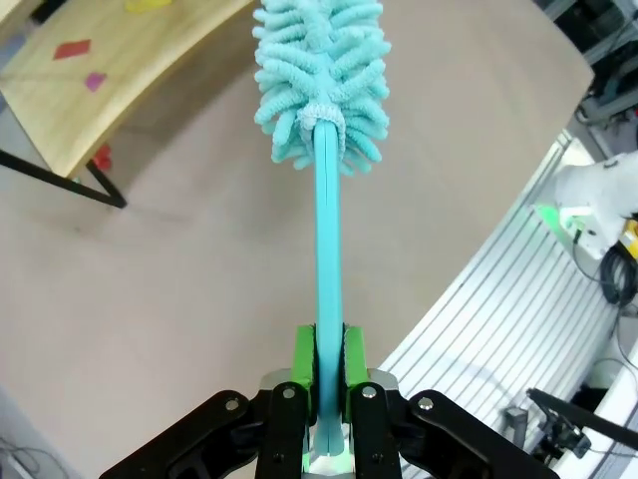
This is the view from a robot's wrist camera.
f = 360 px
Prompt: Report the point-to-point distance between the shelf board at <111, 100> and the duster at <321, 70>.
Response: Approximately 9.8 inches.

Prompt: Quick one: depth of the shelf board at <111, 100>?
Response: Approximately 11.0 inches.

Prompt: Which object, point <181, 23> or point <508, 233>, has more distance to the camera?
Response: Point <508, 233>.

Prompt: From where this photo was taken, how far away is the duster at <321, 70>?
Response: Approximately 5.6 inches.

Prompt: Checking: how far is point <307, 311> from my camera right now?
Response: Approximately 17.9 inches.

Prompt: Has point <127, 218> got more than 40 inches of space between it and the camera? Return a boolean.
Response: False

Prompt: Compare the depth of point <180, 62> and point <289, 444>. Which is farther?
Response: Point <180, 62>.

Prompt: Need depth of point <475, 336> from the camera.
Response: Approximately 24.9 inches.

